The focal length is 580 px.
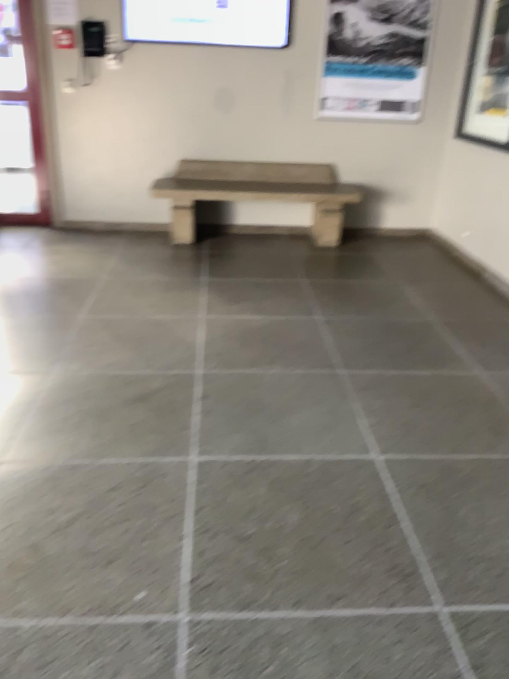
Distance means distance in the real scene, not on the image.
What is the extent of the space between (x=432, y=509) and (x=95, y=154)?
160 inches

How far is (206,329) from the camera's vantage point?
126 inches

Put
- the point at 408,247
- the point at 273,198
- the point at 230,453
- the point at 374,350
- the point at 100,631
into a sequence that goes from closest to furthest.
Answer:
the point at 100,631
the point at 230,453
the point at 374,350
the point at 273,198
the point at 408,247

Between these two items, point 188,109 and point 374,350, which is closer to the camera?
point 374,350

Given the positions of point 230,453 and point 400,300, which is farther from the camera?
point 400,300

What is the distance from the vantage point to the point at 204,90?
468cm

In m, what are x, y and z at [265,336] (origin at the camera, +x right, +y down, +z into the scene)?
(0.05, 0.00, 3.13)

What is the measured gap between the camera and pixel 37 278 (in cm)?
385

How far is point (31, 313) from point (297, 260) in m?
2.05

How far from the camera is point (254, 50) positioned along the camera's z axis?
4.56 metres

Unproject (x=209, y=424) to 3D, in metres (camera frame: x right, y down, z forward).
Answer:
(-0.19, 0.35, 2.34)

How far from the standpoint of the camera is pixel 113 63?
4539 millimetres

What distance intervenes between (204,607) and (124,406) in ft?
3.54

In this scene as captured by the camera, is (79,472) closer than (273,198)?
Yes

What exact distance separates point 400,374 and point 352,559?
127 cm

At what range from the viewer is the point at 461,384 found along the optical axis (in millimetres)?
2746

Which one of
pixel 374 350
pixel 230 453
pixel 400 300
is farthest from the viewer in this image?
pixel 400 300

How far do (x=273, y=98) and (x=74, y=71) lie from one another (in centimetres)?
161

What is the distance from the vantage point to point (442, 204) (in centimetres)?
483

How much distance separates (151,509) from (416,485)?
0.93 meters

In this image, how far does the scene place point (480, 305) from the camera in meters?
3.68

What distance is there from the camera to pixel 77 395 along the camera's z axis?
8.22 ft

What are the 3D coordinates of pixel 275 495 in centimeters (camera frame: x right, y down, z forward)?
(7, 54, 196)
